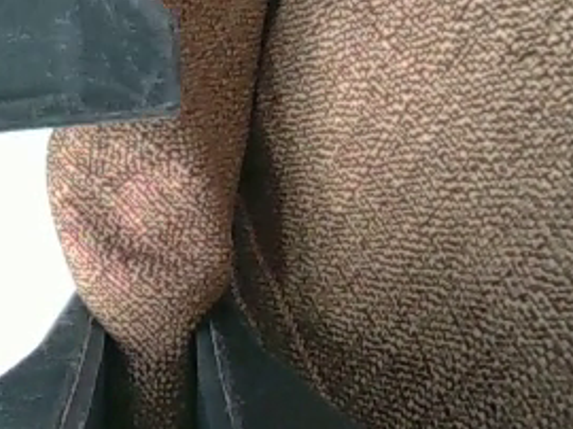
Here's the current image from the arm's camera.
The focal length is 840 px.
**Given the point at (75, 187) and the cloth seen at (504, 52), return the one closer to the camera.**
the cloth seen at (504, 52)

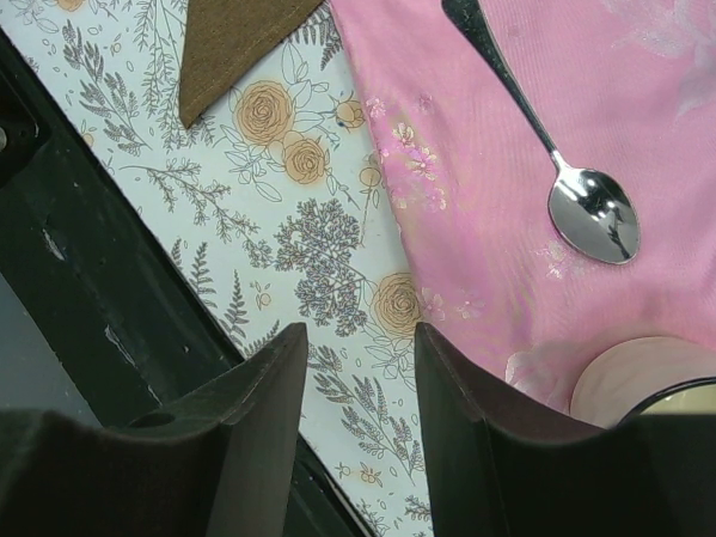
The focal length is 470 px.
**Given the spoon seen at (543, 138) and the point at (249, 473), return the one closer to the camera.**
the point at (249, 473)

